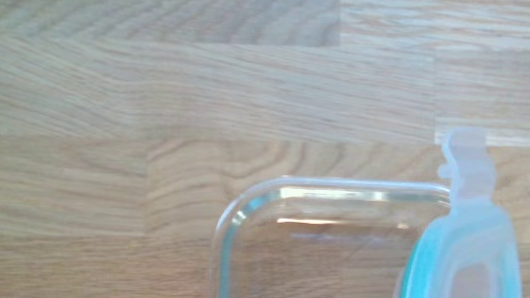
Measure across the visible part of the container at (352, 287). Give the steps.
True size ≈ 16.0 cm
Edge pixels: (212, 262), (517, 262)
Apparent size = 517 - 212 = 305 px
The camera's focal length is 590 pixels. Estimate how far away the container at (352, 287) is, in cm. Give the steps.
Distance = focal length · true size / apparent size = 590 · 16.0 / 305 = 31.0 cm
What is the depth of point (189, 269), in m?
0.303
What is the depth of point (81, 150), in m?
0.304
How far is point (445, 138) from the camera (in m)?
0.316
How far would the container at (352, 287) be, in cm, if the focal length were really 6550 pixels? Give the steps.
Distance = focal length · true size / apparent size = 6550 · 16.0 / 305 = 343.6 cm
